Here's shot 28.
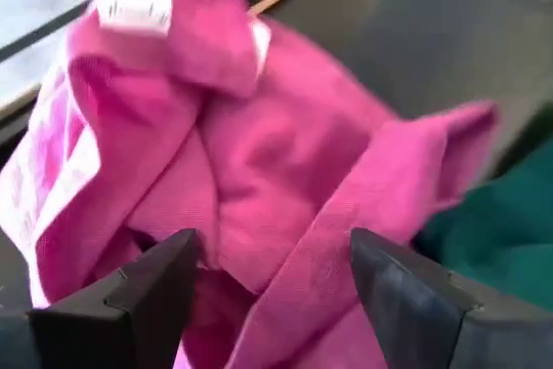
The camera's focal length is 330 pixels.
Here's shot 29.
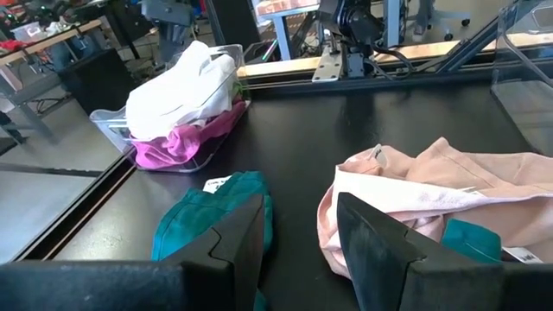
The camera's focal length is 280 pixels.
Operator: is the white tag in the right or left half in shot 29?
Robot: right
